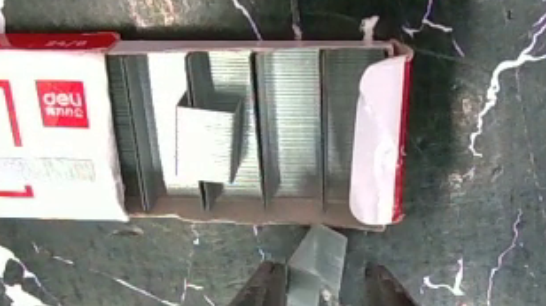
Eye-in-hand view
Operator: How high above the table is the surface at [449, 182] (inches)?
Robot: 0.0 inches
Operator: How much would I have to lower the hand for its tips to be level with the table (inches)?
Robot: 0.8 inches
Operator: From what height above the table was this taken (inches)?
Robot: 5.5 inches
